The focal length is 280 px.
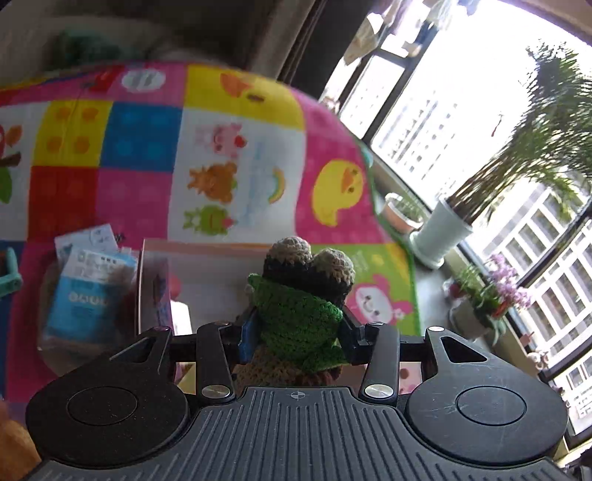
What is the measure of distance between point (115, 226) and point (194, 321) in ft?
0.514

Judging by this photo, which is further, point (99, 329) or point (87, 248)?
point (87, 248)

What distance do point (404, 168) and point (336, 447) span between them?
101.93 inches

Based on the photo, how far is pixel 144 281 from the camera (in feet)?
0.758

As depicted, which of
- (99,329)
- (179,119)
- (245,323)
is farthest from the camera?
(179,119)

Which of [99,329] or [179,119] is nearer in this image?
[99,329]

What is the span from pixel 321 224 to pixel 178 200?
243 millimetres

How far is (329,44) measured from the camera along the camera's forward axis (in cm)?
75.9

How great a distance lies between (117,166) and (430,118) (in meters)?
2.454

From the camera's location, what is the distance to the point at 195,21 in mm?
751

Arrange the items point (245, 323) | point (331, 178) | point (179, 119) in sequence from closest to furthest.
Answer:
point (245, 323), point (179, 119), point (331, 178)

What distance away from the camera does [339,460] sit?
0.039 metres

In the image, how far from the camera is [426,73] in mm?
1987

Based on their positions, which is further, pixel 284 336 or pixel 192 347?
pixel 284 336

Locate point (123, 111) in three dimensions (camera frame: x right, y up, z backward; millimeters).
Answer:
(-222, 169, -271)

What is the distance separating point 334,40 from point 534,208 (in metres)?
1.664

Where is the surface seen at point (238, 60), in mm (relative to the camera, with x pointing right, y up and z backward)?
(-175, 536, -661)

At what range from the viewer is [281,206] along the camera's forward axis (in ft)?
1.389

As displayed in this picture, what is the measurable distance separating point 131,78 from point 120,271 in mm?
290

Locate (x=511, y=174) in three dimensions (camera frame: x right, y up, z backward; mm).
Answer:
(1289, 427, -1270)

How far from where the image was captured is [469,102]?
169.8 cm

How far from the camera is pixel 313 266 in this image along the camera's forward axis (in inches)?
5.11

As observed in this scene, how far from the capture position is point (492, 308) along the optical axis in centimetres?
126.0
